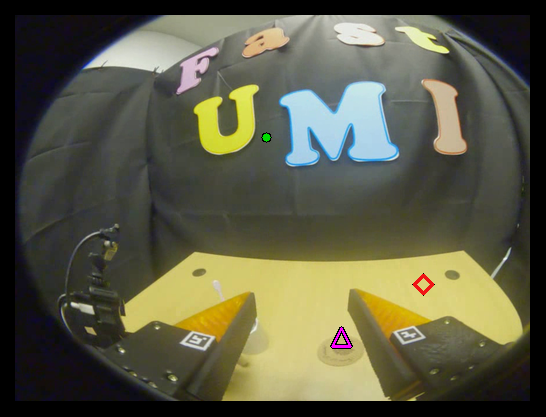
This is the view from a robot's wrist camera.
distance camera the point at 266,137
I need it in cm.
65.2
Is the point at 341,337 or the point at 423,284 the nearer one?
point at 341,337
